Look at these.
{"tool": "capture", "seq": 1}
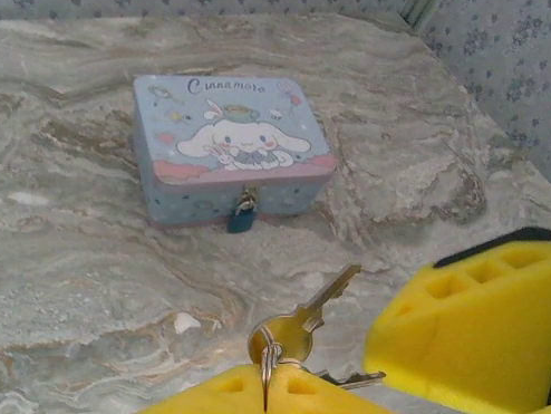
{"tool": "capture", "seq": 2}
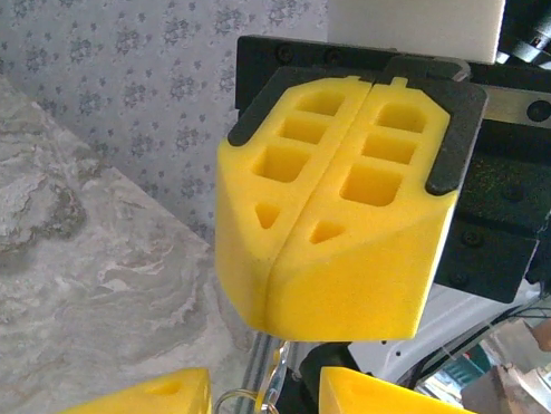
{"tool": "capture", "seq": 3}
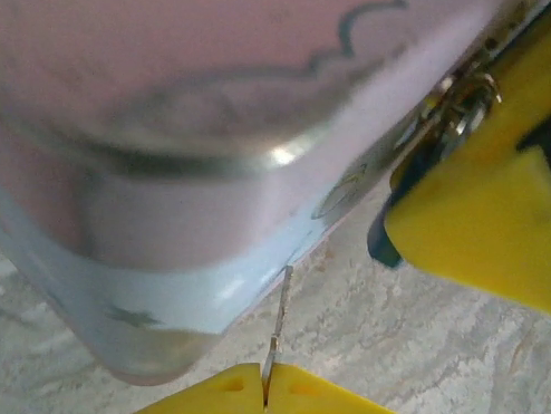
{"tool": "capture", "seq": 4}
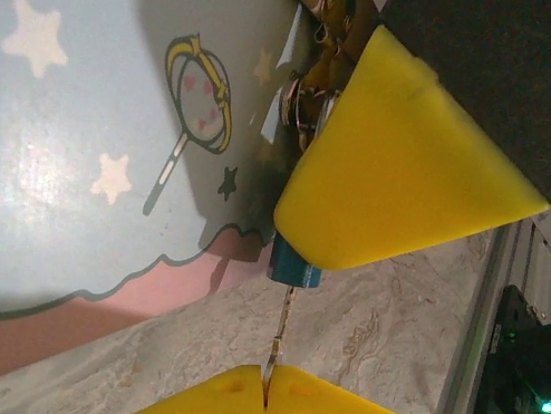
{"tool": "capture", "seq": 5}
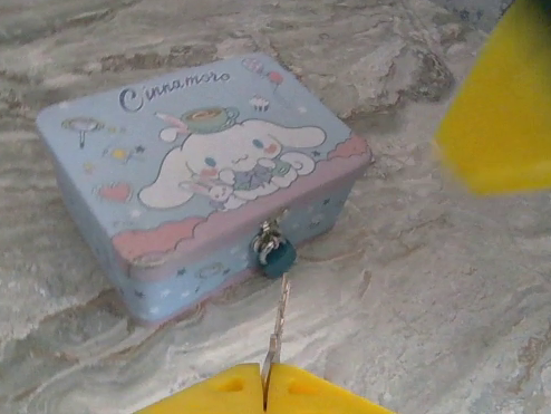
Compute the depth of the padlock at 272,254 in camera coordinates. Approximately 273 mm.
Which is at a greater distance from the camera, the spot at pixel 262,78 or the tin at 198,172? The farther one is the spot at pixel 262,78.
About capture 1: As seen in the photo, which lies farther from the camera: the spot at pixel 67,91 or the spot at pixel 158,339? The spot at pixel 67,91 lies farther out.
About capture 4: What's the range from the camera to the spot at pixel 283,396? Depth: 74 mm.
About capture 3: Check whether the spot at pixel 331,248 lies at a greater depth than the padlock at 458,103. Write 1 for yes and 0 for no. 1
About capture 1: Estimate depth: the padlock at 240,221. Estimated at 421 mm.
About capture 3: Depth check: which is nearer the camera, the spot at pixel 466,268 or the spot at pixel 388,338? The spot at pixel 466,268 is the nearer one.
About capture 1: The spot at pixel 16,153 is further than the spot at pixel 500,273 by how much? The spot at pixel 16,153 is 285 mm farther back.
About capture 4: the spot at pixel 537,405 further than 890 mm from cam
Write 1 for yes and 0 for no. 0
